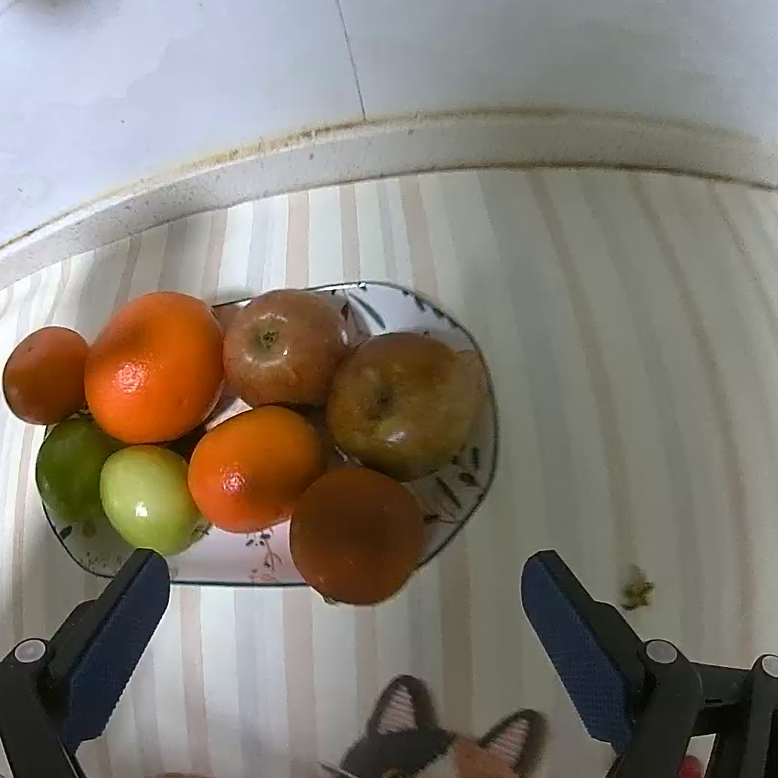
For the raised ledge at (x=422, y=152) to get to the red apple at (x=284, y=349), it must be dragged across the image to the left.
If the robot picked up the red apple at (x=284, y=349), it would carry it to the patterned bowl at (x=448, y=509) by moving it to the right in the frame.
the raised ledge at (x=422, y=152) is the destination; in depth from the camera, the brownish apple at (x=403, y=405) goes farther
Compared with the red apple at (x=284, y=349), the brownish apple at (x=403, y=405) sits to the right in the photo.
